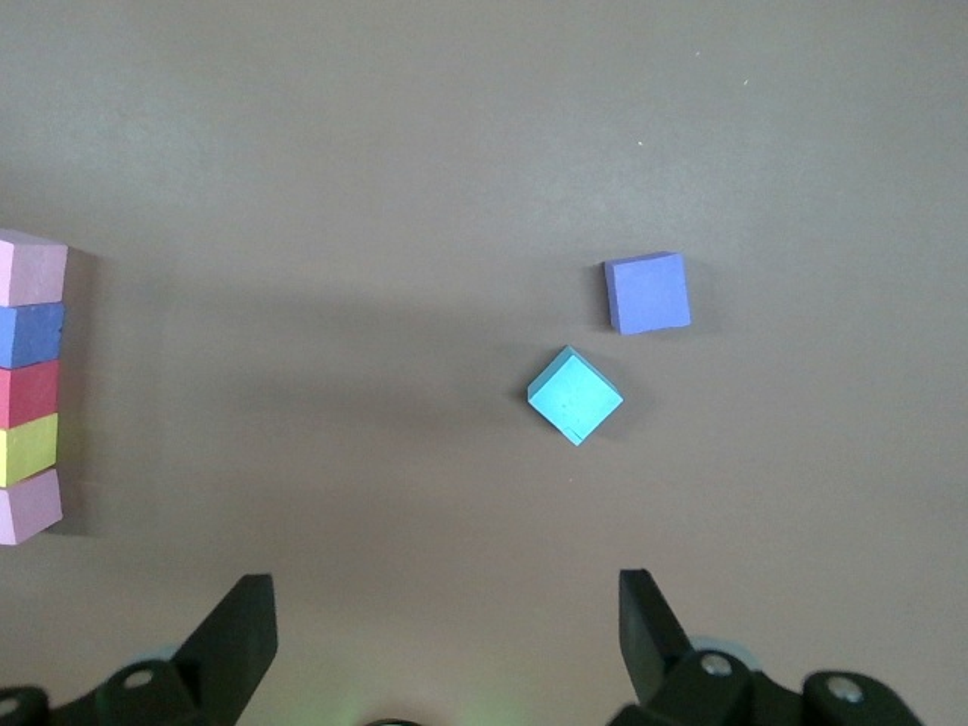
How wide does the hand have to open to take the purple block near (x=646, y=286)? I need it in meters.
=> 0.065 meters.
